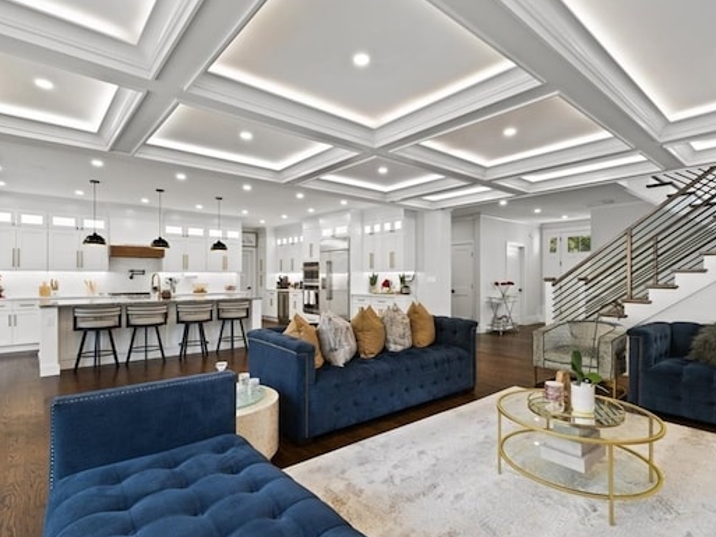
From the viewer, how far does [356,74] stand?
3.08 meters

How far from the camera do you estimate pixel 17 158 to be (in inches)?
201

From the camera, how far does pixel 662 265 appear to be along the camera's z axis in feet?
20.1

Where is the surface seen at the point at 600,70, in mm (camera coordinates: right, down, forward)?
(1721, -1399, 2811)

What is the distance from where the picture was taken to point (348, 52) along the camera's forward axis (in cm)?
278

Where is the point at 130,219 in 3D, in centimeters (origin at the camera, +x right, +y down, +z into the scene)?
(-466, -99, 831)

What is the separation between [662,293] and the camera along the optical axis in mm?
4762

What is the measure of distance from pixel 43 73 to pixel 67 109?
0.73 metres

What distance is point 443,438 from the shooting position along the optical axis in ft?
10.0

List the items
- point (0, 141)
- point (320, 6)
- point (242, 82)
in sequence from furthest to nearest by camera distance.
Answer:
point (0, 141) → point (242, 82) → point (320, 6)

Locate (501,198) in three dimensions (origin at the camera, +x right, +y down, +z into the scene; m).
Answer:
(2.42, -1.16, 6.64)

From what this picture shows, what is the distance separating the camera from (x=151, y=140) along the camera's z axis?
15.1 ft

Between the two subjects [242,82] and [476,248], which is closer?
[242,82]

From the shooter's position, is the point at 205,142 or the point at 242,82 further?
the point at 205,142

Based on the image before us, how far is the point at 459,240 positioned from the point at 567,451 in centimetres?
758

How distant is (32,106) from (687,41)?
5.24 metres

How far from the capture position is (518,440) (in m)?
2.83

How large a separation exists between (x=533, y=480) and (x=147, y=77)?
360 cm

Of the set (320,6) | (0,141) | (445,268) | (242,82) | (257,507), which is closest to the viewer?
(257,507)

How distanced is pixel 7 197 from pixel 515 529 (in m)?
9.00

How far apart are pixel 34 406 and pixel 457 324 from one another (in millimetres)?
4382

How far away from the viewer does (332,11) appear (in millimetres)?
2361

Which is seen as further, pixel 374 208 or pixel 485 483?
pixel 374 208
